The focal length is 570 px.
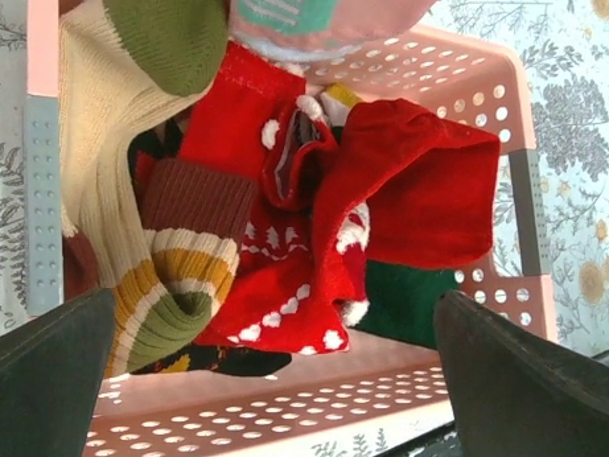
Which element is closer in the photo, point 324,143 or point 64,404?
point 64,404

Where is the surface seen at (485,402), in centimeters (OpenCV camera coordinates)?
(3.6, 3.5, 11.5)

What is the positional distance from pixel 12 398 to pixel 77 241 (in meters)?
0.145

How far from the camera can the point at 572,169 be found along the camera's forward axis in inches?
21.16

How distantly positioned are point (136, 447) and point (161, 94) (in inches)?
5.89

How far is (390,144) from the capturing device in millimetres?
273

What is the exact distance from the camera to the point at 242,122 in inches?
11.51

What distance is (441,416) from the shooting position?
15.83 inches

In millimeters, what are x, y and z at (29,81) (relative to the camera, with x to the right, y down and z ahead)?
(-99, -53, 200)

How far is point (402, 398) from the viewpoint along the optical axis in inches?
11.91

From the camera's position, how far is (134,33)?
8.67 inches

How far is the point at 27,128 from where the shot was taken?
19.8 centimetres

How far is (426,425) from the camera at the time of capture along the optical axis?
396mm

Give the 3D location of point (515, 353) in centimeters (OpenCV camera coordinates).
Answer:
(3.7, 2.2, 10.1)

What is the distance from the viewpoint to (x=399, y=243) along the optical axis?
0.310 metres

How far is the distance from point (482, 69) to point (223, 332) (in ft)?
0.801

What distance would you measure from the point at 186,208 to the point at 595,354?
16.80 inches

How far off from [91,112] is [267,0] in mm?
92

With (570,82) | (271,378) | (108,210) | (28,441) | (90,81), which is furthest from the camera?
(570,82)

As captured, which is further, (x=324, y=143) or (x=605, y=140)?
(x=605, y=140)

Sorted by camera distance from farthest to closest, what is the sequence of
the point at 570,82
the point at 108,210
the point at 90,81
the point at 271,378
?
the point at 570,82 > the point at 271,378 > the point at 108,210 > the point at 90,81

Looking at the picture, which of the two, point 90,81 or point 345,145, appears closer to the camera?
point 90,81
